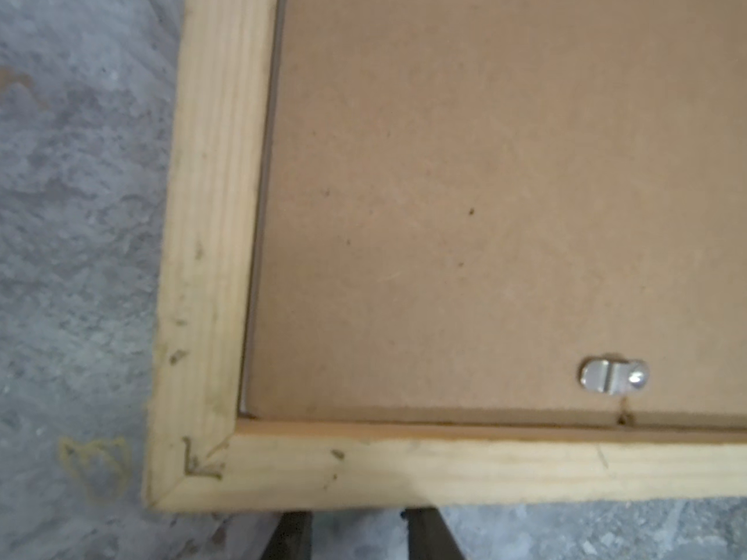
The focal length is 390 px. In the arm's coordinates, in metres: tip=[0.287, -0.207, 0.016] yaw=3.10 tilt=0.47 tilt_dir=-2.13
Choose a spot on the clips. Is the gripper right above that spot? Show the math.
Clips: pixel (615, 376)
Spot straight below the gripper: (349, 500)
Gap right in the picture ~ 0.072 m
Gap up in the picture ~ 0.028 m
Picture right, in the arm's axes = (cos(yaw), sin(yaw)) = (cos(3.10), sin(3.10)) = (-0.999, 0.042)
Picture up, in the arm's axes = (-sin(yaw), cos(yaw)) = (-0.042, -0.999)
Move = gap right * picture right + gap up * picture up = 0.072 * (-0.999, 0.042) + 0.028 * (-0.042, -0.999) = (-0.073, -0.025) m
Target = tip + move = (0.287, -0.207) + (-0.073, -0.025) = (0.214, -0.232) m
Distance to move = sqrt((-0.073)**2 + (-0.025)**2) = 0.077 m
Lined up (within 0.02 m)? 0.077 >= 0.02, so no
